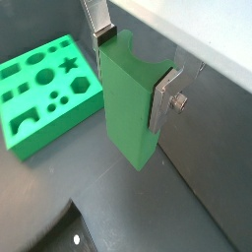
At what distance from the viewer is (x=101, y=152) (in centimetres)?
36.8

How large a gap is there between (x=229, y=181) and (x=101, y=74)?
28.1cm

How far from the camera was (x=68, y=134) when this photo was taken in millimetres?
389

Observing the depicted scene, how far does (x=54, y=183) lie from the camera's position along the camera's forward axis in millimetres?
334

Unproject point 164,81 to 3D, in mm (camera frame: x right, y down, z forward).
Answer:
(29, -23, 105)

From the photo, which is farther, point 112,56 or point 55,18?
point 55,18

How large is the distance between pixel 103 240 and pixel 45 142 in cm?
21.6

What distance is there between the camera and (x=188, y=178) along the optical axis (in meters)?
0.326

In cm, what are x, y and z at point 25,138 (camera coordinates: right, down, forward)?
(-21.0, 2.0, 32.6)

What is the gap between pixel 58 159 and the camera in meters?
0.360

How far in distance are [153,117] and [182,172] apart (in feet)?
0.820

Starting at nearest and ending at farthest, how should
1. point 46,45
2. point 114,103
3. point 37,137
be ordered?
1. point 114,103
2. point 37,137
3. point 46,45

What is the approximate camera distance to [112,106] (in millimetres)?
157

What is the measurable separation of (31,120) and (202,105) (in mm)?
373

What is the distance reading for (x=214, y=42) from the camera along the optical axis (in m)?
0.064

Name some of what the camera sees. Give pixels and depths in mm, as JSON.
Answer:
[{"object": "board", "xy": [43, 89], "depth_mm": 389}]

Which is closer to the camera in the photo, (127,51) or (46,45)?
(127,51)

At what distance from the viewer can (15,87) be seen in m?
0.391
